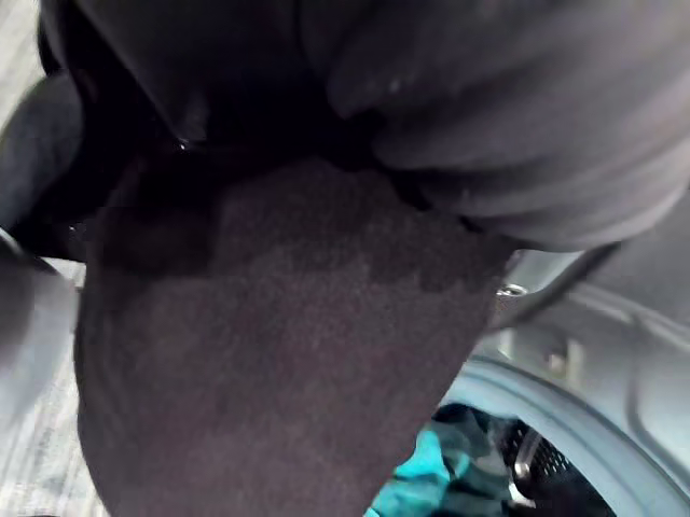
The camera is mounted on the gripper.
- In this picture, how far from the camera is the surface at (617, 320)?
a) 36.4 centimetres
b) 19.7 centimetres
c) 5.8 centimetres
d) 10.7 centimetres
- b) 19.7 centimetres
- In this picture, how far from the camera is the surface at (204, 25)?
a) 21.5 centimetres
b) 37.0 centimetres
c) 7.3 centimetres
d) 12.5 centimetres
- c) 7.3 centimetres
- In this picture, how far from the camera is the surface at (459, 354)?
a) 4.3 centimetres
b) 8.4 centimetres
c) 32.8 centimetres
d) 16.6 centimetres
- b) 8.4 centimetres
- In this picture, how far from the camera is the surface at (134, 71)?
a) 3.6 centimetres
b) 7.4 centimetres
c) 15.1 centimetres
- b) 7.4 centimetres
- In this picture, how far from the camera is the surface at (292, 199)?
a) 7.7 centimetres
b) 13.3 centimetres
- a) 7.7 centimetres
